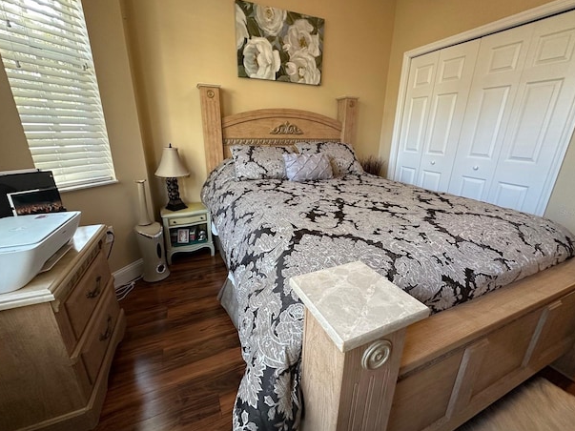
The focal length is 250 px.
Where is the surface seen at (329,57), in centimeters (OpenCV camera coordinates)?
(47, -175, 271)

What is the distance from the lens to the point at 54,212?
3.75 feet

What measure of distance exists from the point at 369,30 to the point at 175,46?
7.00 feet

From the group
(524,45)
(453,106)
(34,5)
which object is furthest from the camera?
(453,106)

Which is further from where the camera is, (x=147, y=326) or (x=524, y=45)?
(x=524, y=45)

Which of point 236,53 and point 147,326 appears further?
point 236,53

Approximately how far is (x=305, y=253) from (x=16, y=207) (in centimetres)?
121

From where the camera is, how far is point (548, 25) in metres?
1.80

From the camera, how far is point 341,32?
8.81 feet

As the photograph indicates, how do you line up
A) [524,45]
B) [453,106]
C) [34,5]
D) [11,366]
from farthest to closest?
[453,106], [524,45], [34,5], [11,366]

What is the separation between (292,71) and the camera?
2565 mm

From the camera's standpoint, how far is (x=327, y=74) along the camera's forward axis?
108 inches

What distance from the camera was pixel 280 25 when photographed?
239cm

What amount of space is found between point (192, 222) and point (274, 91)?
1582mm

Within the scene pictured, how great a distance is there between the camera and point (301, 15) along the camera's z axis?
8.01 feet

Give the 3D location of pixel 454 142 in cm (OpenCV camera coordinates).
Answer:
(173, -76, 253)

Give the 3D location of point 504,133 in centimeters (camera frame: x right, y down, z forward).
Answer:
(192, -72, 215)

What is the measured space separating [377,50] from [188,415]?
3708 millimetres

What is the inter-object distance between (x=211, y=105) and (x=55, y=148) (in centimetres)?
119

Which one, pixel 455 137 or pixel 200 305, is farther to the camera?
pixel 455 137

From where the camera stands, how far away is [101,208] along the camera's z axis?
1.79 m

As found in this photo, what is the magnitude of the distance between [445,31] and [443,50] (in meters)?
0.16

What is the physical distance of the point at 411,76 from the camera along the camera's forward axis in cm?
285
